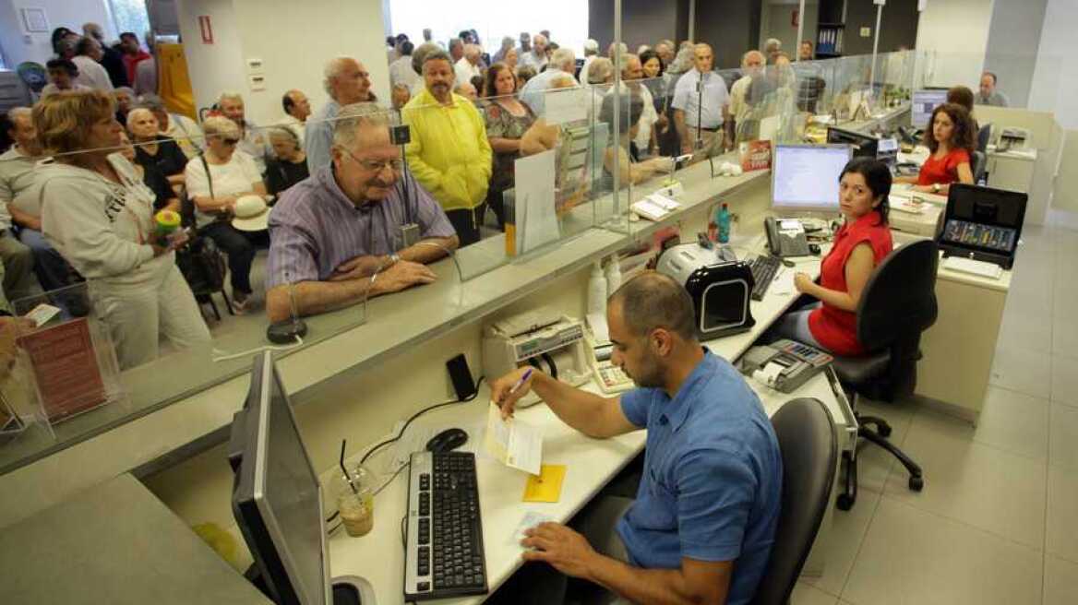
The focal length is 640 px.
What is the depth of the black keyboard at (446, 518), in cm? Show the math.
Endpoints: (433, 452), (445, 599)
Actual size ≈ 32.0 cm
Size in the image = √((445 − 433)² + (599 − 452)²) = 147 px
Depth = focal length × actual size ÷ size in the image = 640 × 32.0 ÷ 147 = 139.3 cm
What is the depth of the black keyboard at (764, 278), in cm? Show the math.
Endpoints: (760, 254), (760, 301)
Actual size ≈ 20.6 cm
Size in the image = 301 − 254 = 47 px
Depth = focal length × actual size ÷ size in the image = 640 × 20.6 ÷ 47 = 280.5 cm
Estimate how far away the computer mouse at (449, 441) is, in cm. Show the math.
Endpoints: (425, 447), (468, 434)
Actual size ≈ 12.2 cm
Size in the image = √((468 − 425)² + (447 − 434)²) = 45 px
Depth = focal length × actual size ÷ size in the image = 640 × 12.2 ÷ 45 = 173.5 cm
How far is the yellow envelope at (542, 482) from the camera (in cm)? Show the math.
Endpoints: (523, 501), (566, 466)
Actual size ≈ 13.5 cm
Size in the image = √((566 − 523)² + (501 − 466)²) = 55 px
Depth = focal length × actual size ÷ size in the image = 640 × 13.5 ÷ 55 = 157.1 cm
